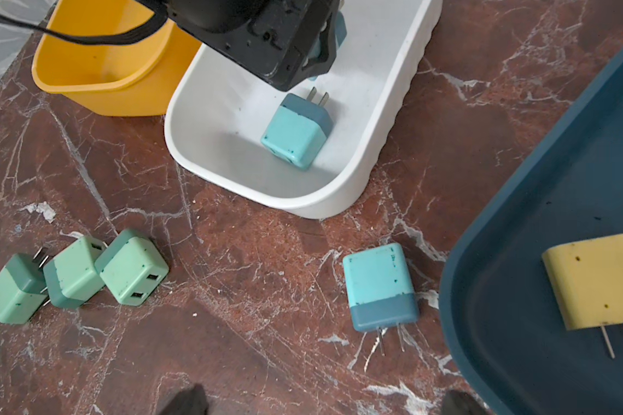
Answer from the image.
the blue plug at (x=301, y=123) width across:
4.6 cm
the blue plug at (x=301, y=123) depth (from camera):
28.7 cm
